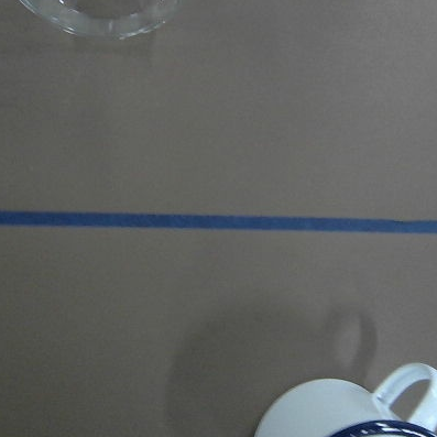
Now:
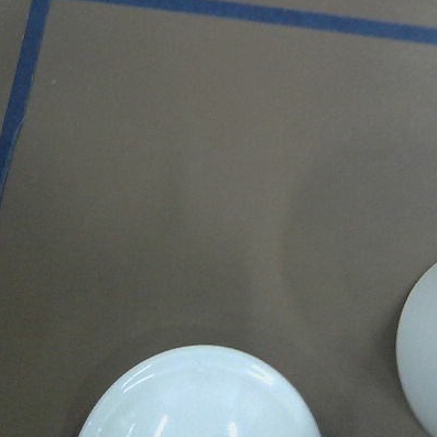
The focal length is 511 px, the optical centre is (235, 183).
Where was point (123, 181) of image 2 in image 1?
[41, 374]
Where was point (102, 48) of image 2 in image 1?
[11, 266]
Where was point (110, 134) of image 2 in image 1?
[26, 338]
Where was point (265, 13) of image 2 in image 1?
[141, 220]
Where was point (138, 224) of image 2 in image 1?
[56, 406]
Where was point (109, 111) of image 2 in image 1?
[22, 319]
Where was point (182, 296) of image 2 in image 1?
out of view
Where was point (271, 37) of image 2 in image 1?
[147, 240]
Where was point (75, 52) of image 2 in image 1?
out of view
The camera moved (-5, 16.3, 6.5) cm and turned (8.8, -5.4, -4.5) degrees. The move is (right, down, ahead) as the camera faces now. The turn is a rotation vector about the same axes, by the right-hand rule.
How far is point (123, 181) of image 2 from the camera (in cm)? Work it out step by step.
Match in image 1: (41, 374)
Lens distortion: small
Without the rotation = (41, 374) rotated by (-8.8, 5.4, 4.5) degrees = (65, 446)
Parallax in y = 446 - 181 = 265 px
Pixels from centre = 446 - 183 = 263 px
Depth = (focal length · move down - pixels from centre · move ahead) / parallax = (511 · 16.3 - 263 · 6.5) / 265 = (8329.3 - 1709.5) / 265 = 6619.8 / 265 = 25.0 cm
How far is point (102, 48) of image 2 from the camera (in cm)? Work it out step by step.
Match in image 1: (11, 266)
Lens distortion: small
Without the rotation = (11, 266) rotated by (-8.8, 5.4, 4.5) degrees = (51, 328)
Parallax in y = 328 - 48 = 280 px
Pixels from centre = 328 - 183 = 145 px
Depth = (focal length · move down - pixels from centre · move ahead) / parallax = (511 · 16.3 - 145 · 6.5) / 280 = (8329.3 - 942.5) / 280 = 7386.8 / 280 = 26.4 cm
